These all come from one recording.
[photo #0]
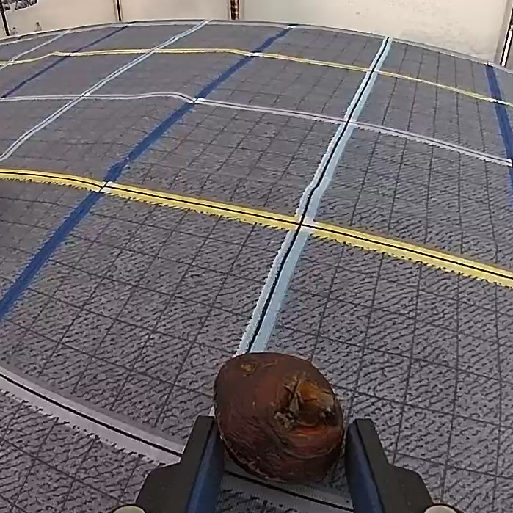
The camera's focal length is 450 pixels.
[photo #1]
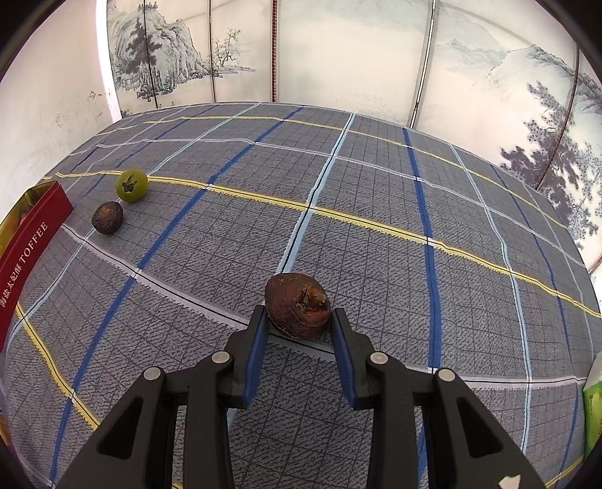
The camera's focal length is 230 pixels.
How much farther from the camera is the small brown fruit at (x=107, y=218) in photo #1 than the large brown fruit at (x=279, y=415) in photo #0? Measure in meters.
0.049
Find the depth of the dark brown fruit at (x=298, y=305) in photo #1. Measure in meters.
0.108
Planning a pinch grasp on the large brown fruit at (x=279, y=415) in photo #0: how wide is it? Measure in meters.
0.033
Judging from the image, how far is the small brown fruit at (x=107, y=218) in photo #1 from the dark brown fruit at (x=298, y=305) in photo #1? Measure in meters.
0.193
